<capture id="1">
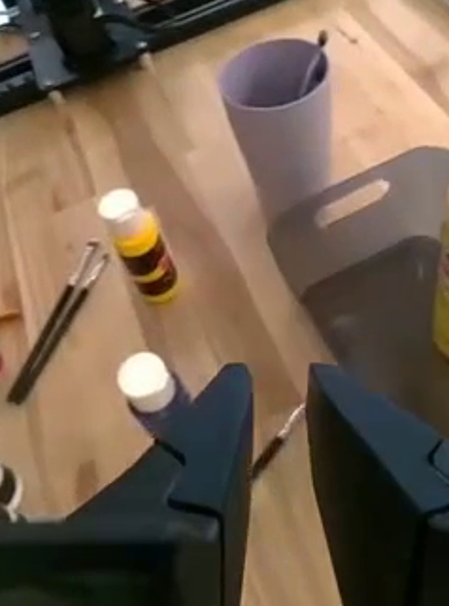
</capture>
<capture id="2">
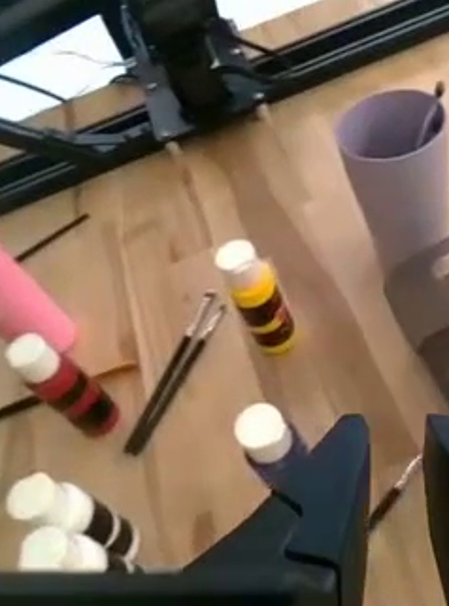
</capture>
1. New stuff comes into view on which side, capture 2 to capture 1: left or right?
right
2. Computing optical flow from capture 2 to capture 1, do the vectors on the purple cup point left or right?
left
